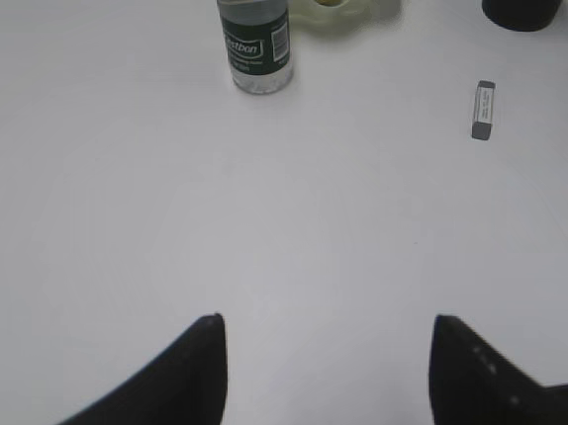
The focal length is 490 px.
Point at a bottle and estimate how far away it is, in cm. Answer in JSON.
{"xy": [253, 24], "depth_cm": 39.7}
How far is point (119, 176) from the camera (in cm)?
41.1
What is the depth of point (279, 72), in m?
0.45
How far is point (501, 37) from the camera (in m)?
0.51
